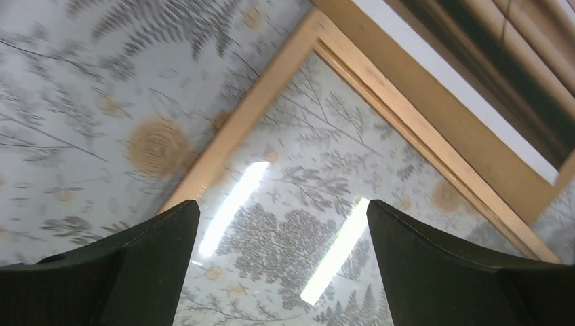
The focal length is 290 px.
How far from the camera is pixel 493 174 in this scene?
0.299 metres

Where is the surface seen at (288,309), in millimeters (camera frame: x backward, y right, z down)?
(-290, 0, 143)

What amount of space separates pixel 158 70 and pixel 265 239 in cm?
16.2

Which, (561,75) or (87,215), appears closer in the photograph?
(87,215)

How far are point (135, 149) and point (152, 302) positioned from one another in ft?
0.498

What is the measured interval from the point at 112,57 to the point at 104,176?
87 mm

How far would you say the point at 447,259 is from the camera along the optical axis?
77 millimetres

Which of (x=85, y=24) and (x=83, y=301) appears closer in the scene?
(x=83, y=301)

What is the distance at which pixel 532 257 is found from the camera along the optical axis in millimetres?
344

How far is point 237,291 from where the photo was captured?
0.271 meters

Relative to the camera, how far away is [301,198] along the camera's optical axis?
0.261 meters

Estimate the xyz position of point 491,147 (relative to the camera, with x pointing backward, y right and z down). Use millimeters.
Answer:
(-289, 203, -19)

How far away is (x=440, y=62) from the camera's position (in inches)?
9.91

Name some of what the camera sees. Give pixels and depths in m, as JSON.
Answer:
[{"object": "backing board", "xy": [468, 139], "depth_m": 0.280}]

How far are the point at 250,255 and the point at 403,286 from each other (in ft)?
0.592

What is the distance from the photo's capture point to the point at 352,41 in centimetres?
22.9

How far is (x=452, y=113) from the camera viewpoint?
0.268 m

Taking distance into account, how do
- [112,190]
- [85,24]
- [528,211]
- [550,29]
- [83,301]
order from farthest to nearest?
[528,211], [550,29], [112,190], [85,24], [83,301]
